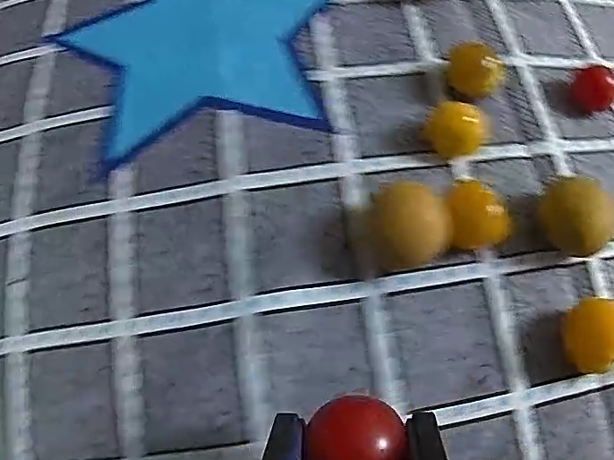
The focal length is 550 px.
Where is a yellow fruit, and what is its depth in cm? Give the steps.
Position in the image: (481, 219)
Endpoints: (474, 181), (484, 247)
Apparent size = √((484 − 474)² + (247 − 181)²) = 67 px
True size ≈ 2.1 cm
Depth = focal length × true size ÷ apparent size = 550 × 2.1 ÷ 67 = 17.2 cm
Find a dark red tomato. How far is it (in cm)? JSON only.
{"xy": [357, 449], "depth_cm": 11.0}
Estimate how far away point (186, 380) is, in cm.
15.8
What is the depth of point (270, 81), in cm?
19.6
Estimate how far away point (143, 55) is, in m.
0.197
